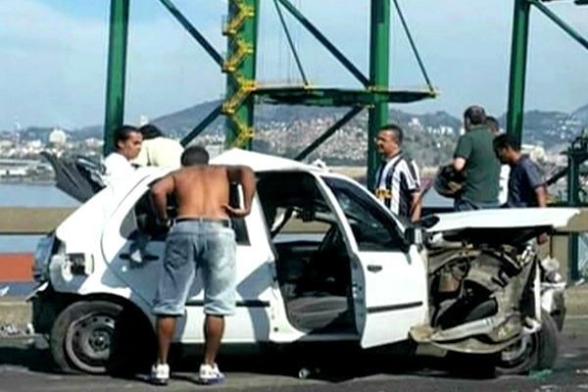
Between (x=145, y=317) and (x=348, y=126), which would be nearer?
(x=145, y=317)

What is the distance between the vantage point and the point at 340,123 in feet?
154

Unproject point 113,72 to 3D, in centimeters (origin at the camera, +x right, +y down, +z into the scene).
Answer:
(-525, -360, 4353)

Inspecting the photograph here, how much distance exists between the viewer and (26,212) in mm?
12969

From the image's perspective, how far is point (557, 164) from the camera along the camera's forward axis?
47.6 metres

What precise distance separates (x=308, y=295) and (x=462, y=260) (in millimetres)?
1099

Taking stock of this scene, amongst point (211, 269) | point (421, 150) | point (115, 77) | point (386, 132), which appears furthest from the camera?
point (115, 77)

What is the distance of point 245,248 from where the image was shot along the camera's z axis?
1027 centimetres

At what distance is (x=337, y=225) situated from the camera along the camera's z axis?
10.5 meters

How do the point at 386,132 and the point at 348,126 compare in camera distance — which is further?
the point at 348,126

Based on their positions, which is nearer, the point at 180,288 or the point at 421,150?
the point at 180,288

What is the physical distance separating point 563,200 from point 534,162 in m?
32.0

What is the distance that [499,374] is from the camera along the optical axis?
34.4 ft

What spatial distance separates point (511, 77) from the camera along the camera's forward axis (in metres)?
44.9

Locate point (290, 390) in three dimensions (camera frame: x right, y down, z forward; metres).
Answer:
(-0.02, 1.29, 9.91)

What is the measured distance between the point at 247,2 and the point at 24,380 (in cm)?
3499

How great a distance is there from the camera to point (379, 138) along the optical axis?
1221cm

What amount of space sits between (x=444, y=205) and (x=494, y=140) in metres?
1.99

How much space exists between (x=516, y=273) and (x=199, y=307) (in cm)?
219

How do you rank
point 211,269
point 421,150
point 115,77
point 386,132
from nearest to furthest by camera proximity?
point 211,269
point 386,132
point 421,150
point 115,77

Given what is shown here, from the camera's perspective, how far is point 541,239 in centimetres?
1120

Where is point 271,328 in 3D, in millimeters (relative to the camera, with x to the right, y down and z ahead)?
(-150, 906, 10227)

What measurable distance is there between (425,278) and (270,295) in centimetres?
107
